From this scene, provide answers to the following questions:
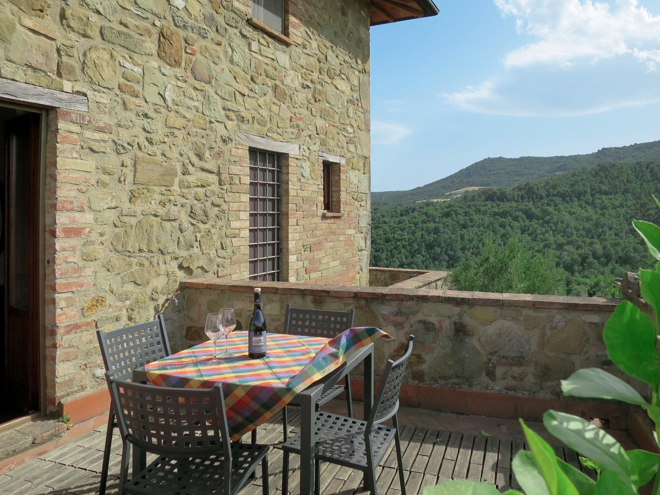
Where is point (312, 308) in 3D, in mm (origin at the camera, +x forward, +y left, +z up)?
(4179, 142, -501)

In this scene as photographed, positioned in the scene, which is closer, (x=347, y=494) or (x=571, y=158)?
(x=347, y=494)

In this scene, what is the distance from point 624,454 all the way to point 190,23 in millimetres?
5072

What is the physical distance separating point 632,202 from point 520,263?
8.05m

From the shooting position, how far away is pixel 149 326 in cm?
318

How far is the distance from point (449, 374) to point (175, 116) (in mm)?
3225

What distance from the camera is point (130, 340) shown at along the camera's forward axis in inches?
118

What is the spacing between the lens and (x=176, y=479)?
212 centimetres

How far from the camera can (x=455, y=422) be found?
3.67 m

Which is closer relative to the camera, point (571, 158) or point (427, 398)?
point (427, 398)

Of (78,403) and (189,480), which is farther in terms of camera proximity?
(78,403)

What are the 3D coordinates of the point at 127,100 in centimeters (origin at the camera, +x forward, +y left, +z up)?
(405, 162, 118)

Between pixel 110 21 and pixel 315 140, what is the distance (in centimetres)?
326

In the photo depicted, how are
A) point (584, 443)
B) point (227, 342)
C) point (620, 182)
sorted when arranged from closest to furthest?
point (584, 443) → point (227, 342) → point (620, 182)

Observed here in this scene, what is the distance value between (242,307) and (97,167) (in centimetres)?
162

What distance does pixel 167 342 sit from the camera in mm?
3237

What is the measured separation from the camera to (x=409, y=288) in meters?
4.24

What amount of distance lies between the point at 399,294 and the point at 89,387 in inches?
95.2

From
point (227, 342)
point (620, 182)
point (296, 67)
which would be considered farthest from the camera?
point (620, 182)

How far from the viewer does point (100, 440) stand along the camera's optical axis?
3409mm

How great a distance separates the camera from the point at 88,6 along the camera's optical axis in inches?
145

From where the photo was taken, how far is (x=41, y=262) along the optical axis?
357 centimetres

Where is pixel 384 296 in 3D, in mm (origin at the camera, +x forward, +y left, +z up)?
(3932, -425, -384)
